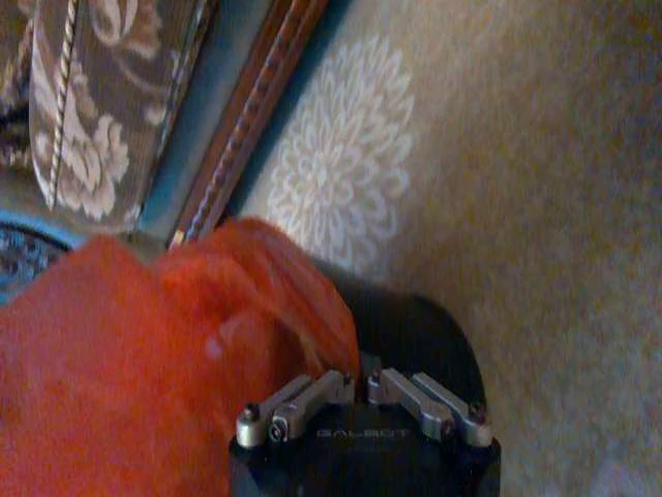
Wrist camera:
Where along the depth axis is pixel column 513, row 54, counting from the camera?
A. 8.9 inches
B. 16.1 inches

B

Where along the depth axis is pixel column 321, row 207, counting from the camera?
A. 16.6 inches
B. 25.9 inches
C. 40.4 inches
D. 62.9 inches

B

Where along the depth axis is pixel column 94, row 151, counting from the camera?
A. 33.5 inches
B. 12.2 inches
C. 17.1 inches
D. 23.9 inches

D

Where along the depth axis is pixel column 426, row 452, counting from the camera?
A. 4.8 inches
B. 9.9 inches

A

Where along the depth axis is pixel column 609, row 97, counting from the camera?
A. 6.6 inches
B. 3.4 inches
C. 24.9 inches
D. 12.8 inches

D

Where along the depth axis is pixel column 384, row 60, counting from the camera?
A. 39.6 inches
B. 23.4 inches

B

